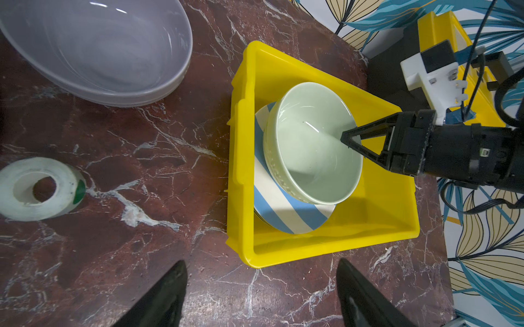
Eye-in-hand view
How far ahead of the fingertips, along the approach axis, is the pale green bowl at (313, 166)? [mm] Reply in plain English.
Roughly 208 mm.
Left or right: which way must the jaws travel to line up with the pale green bowl? Reply in plain English.
right
